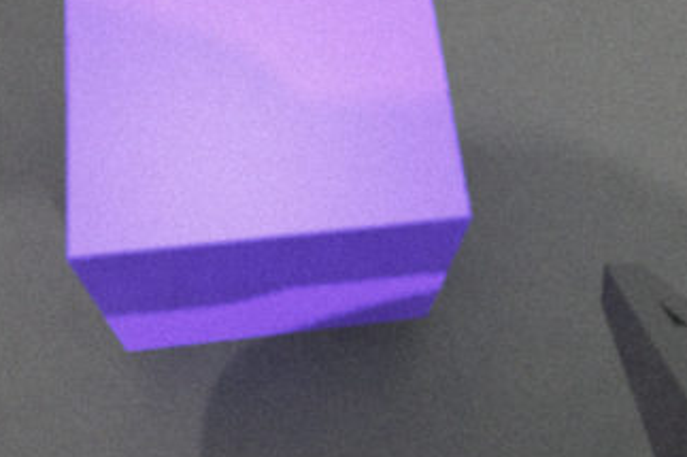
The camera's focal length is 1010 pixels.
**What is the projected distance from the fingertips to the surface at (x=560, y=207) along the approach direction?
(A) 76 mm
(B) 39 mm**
B

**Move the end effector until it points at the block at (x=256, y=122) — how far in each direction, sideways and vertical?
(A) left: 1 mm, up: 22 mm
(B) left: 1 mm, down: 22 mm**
A

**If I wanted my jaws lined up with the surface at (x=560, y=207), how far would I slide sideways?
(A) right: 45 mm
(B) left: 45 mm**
A

